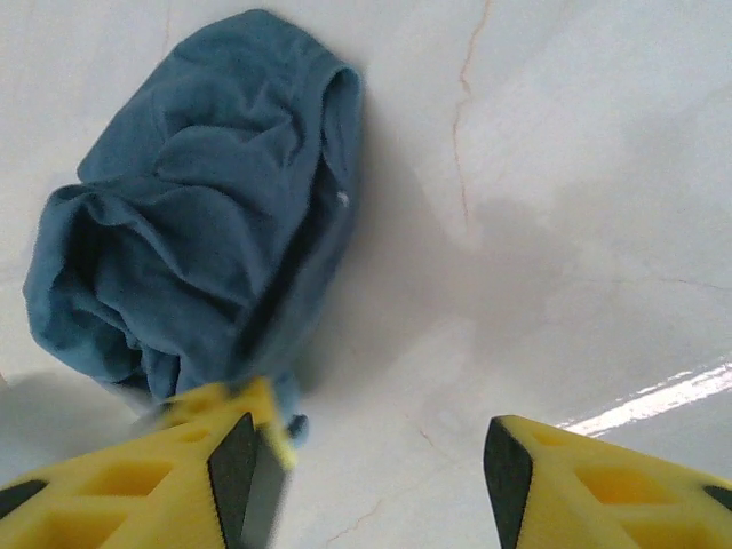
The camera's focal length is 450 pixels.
Operator: Is the blue t-shirt at pixel (193, 216) in front of the point at (229, 435), as seen from the camera? (yes/no)
Robot: no
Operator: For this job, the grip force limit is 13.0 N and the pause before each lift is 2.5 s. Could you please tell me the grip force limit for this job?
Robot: 13.0 N
Operator: Tell me how far into the scene the point at (255, 135) sits, measured from the camera. Use cm.
Robot: 30
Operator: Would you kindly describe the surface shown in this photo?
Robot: It is a smooth, pale, marble-like surface with thin brownish veins.
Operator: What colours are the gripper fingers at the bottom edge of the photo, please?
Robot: The gripper fingers are yellow with black or dark grey tips.
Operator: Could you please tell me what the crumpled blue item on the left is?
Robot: It is a bunched-up piece of fabric, possibly a garment.
Operator: What distance is the point at (215, 328) from the camera at? Use cm.
Robot: 31
